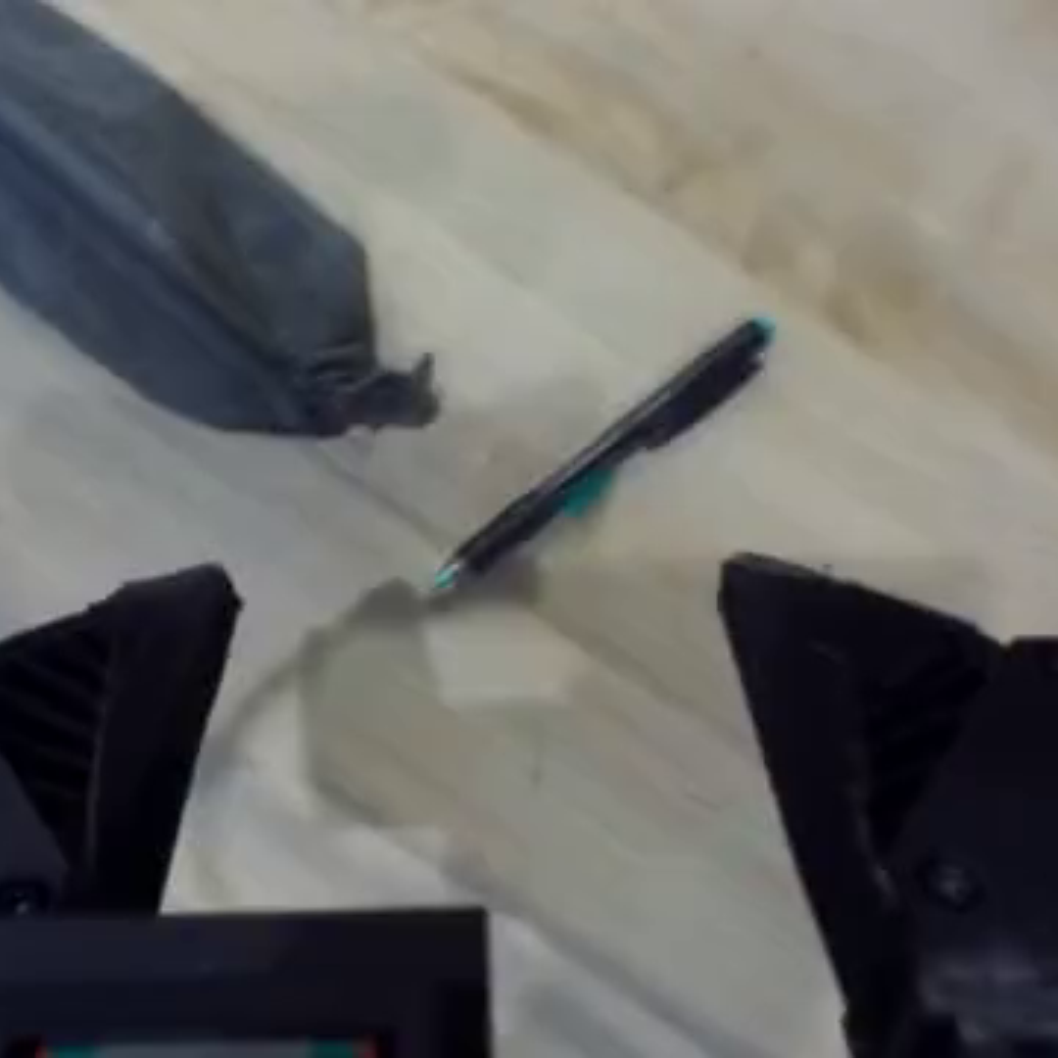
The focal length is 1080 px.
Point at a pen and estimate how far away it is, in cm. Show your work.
Pixel: (603, 465)
Opposite edges: (438, 592), (773, 329)
Span in the image = sqrt((773 - 438)**2 + (592 - 329)**2) = 426 px
Actual span ~ 14.0 cm
Depth = focal length * actual span / span in the image = 1080 * 14.0 / 426 = 35.5 cm
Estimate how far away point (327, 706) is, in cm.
35.8
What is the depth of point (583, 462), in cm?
35.2
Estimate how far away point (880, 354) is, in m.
0.36
